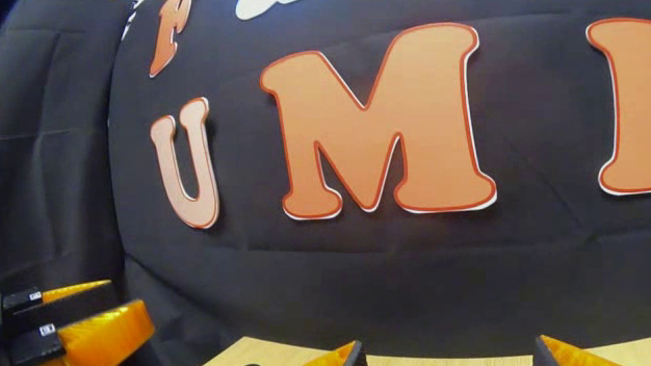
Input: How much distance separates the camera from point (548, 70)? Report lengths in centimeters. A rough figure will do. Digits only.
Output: 35
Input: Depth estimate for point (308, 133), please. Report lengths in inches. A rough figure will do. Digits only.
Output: 21
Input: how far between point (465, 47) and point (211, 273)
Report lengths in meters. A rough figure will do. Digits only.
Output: 0.76
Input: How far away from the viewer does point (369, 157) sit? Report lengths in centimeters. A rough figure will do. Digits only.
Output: 49
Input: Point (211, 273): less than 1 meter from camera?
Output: yep
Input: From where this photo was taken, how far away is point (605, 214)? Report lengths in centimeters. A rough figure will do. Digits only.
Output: 35
